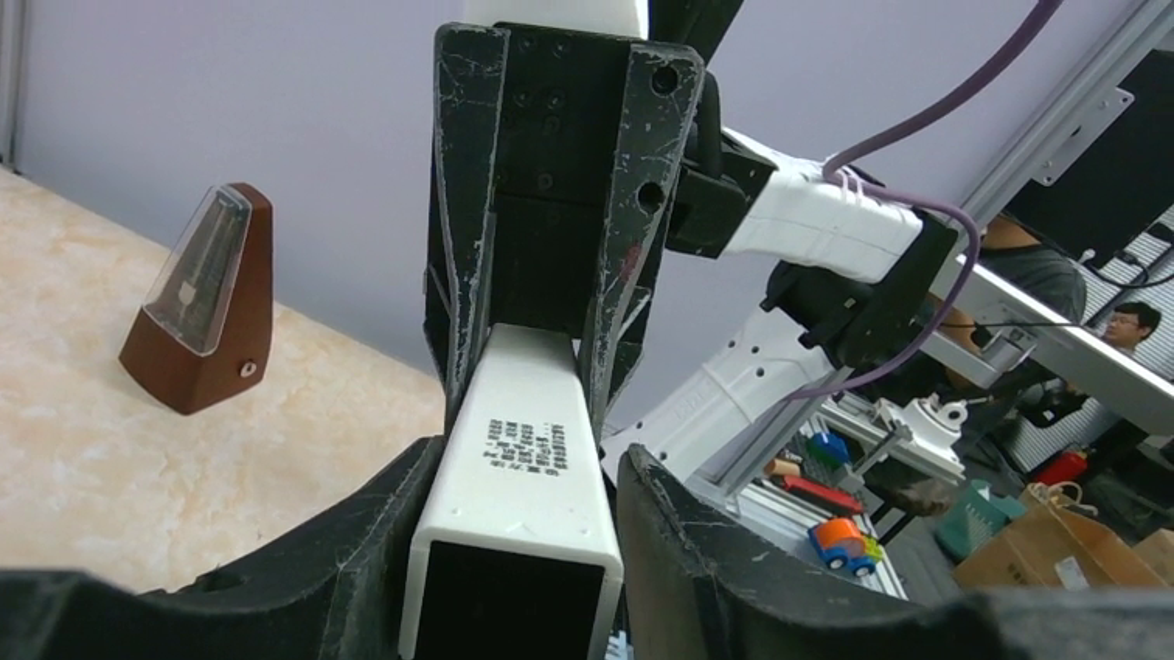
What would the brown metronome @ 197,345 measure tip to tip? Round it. about 19 cm
